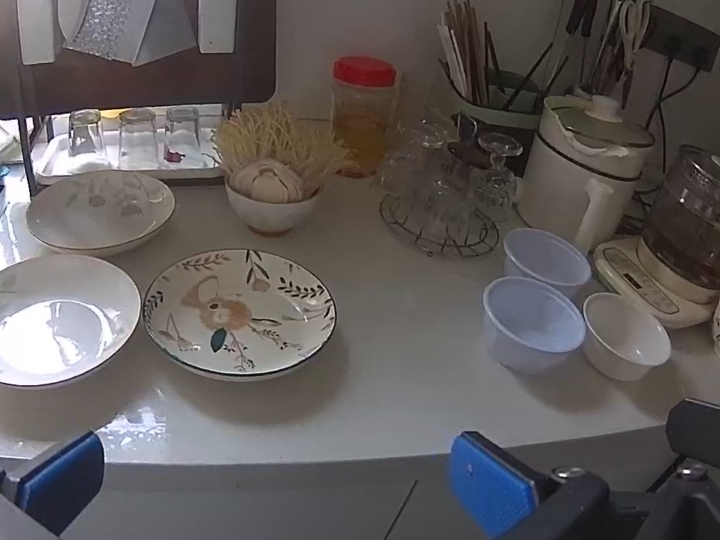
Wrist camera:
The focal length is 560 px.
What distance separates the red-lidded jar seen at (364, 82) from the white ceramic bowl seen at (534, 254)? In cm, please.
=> About 33.0 cm.
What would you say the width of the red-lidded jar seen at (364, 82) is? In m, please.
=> About 0.088 m across.
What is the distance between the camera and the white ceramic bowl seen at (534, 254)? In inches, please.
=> It's 25.9 in away.
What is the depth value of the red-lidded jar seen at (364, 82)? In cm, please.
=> About 73.7 cm from the camera.
